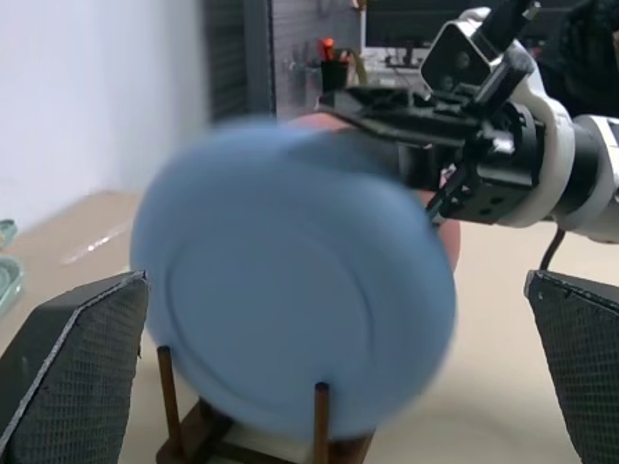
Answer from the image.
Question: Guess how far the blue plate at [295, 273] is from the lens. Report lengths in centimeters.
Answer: ~26.5 centimeters.

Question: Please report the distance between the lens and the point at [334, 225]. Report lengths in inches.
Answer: ~9.9 inches.

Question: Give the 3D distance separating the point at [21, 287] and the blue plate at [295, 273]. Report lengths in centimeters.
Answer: ~43.3 centimeters.

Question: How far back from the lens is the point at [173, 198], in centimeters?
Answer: ~27.8 centimeters.

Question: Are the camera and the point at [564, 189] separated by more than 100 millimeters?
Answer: Yes.

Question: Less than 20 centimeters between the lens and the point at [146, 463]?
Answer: No.

